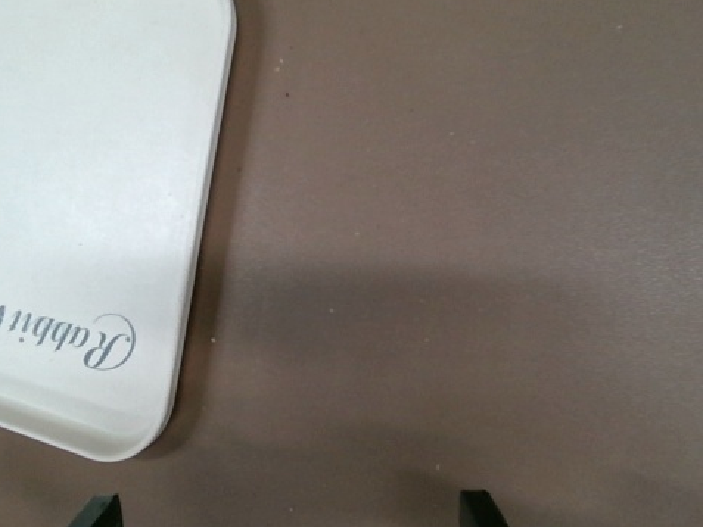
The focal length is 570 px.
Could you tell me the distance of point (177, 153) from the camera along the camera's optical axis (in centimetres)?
24.6

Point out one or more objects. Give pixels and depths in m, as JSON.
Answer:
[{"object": "tray", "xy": [39, 161], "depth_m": 0.269}]

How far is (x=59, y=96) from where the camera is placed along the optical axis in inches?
10.49

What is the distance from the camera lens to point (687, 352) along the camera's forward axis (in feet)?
0.615

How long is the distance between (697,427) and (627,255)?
0.060m

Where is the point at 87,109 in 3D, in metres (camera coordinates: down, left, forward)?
(-0.071, 0.122, 0.261)

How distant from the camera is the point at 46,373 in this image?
26.3 cm

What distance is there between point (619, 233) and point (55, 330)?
243mm

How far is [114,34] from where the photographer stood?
0.849 ft

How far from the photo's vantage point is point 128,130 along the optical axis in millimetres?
254

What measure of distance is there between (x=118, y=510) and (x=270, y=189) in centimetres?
13.5

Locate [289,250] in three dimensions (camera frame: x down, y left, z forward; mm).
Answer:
(-5, 25, 231)

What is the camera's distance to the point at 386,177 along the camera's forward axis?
0.722 feet

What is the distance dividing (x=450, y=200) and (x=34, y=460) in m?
0.231

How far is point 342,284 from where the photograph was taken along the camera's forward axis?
0.224m

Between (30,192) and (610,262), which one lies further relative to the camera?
(30,192)

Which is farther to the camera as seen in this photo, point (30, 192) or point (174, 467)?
point (30, 192)

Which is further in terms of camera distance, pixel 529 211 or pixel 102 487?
pixel 102 487
